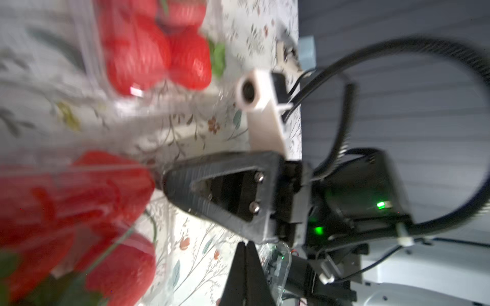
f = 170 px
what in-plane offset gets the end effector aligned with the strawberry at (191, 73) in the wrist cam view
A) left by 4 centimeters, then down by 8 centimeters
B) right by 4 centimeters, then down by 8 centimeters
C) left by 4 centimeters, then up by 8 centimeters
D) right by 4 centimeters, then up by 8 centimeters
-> C
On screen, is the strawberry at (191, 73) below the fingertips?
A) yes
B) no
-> B
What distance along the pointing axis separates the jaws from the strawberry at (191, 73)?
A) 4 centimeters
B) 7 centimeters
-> B
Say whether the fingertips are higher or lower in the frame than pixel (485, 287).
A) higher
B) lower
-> A
